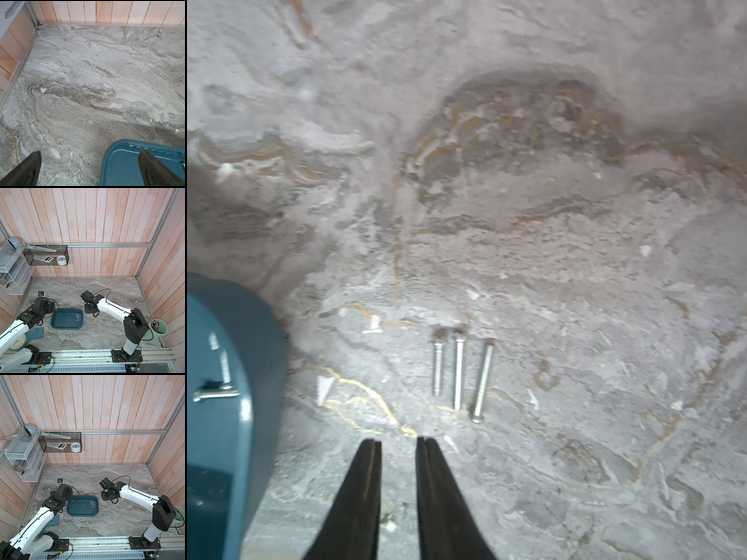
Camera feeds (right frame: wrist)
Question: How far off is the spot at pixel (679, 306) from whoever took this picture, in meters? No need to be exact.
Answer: About 0.20 m.

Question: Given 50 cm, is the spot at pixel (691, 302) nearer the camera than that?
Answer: Yes.

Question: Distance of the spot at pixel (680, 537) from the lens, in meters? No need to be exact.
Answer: About 0.22 m.

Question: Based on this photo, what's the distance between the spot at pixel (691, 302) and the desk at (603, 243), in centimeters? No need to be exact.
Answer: About 6 cm.

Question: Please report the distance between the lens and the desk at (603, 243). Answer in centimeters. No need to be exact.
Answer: About 19 cm.

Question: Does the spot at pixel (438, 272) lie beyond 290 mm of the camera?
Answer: No.

